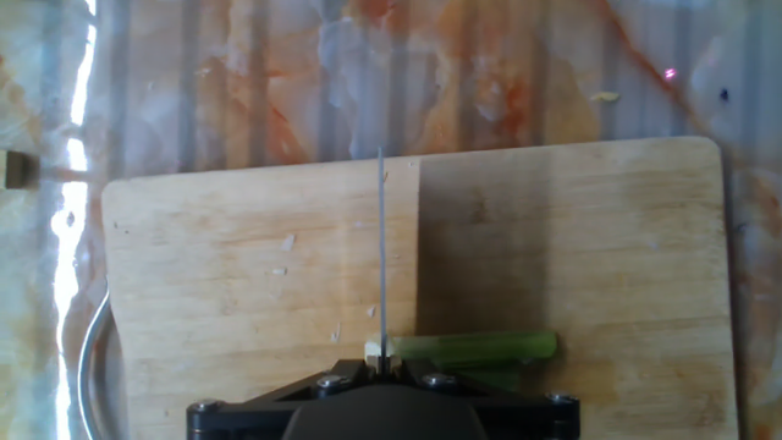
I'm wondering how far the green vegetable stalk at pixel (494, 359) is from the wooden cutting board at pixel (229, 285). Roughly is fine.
I get 15 centimetres.
